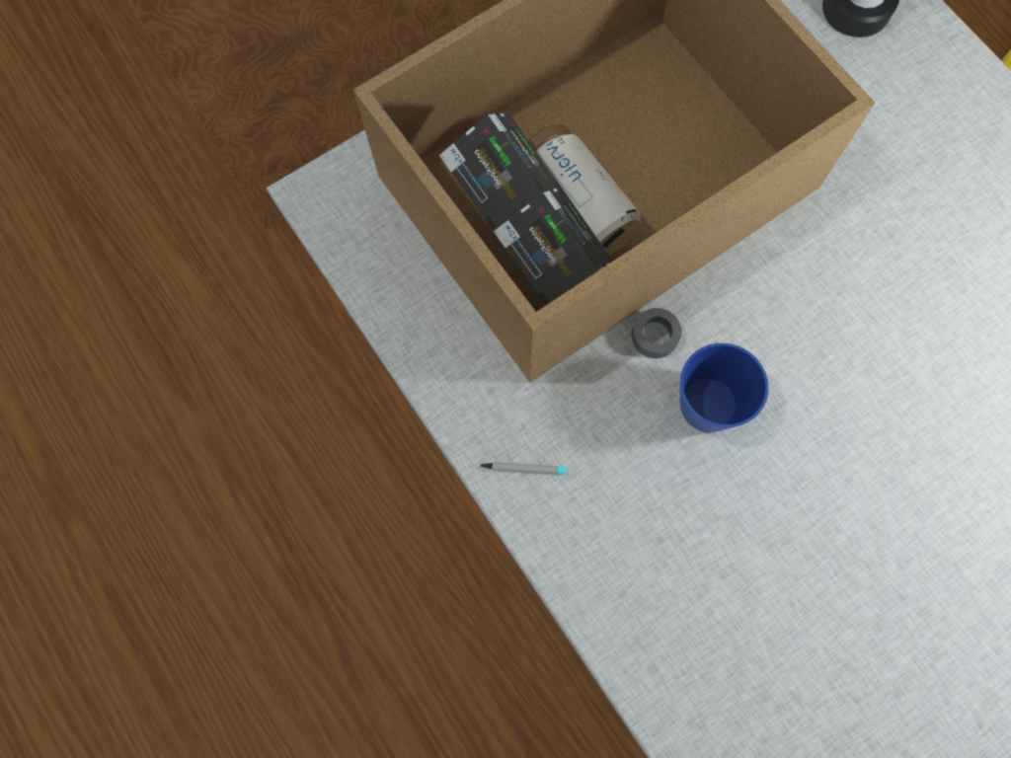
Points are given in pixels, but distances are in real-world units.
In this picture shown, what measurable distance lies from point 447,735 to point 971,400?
1000mm

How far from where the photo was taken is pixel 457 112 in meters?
1.02

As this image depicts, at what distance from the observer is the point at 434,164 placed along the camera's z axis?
1055mm

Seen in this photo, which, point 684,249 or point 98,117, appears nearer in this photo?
point 684,249

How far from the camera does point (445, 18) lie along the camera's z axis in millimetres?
1589

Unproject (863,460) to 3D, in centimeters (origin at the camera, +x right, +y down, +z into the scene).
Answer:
(37.0, 8.4, 95.6)

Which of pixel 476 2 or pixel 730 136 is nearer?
pixel 730 136

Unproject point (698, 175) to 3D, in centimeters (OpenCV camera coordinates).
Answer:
(21.9, -23.1, 104.8)

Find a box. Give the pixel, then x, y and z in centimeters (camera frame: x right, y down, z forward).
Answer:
(525, 206), at (2.0, -16.6, 89.2)

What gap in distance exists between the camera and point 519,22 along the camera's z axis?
946 millimetres

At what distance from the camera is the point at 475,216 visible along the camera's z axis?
1.04 m

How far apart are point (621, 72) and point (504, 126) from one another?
260 millimetres

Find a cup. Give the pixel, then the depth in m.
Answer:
(722, 387), 0.976 m

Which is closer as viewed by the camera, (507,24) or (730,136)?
(507,24)

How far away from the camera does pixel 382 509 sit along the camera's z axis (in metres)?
1.65

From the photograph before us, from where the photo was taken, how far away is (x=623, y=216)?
94.9cm

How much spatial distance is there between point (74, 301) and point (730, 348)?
135.9 cm

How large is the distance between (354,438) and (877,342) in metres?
0.98

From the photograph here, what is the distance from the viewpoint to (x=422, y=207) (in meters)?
0.94
